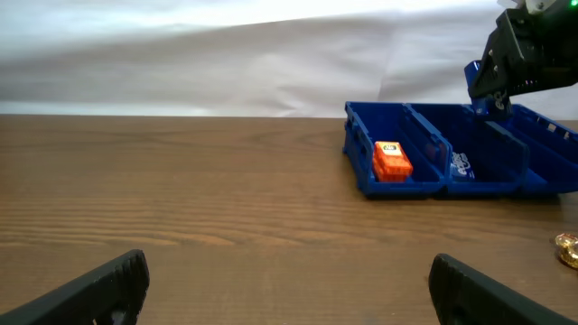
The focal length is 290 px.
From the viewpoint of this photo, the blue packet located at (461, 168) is 43.3 centimeters away.
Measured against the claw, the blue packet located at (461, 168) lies right.
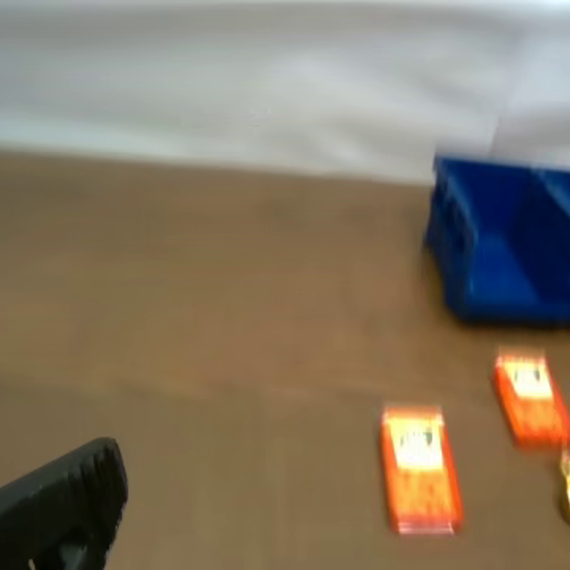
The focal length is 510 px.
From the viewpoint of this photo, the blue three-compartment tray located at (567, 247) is 40.6 centimeters away.
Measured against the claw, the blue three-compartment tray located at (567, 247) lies right.
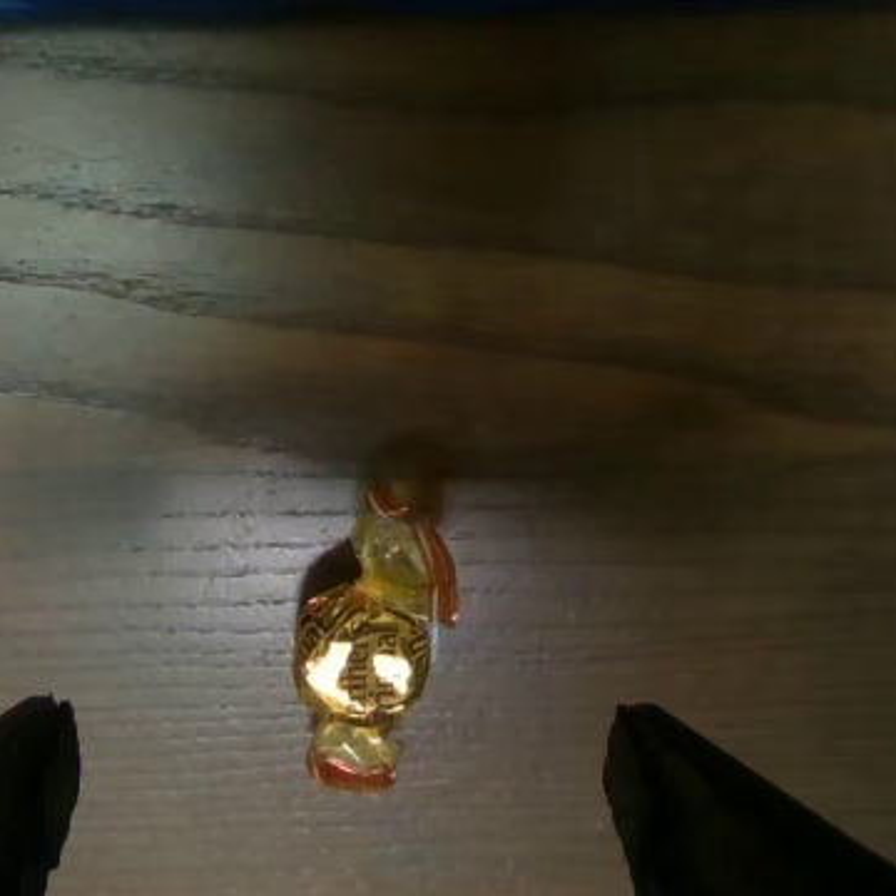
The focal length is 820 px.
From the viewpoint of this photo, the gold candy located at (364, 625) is 12.7 centimeters away.
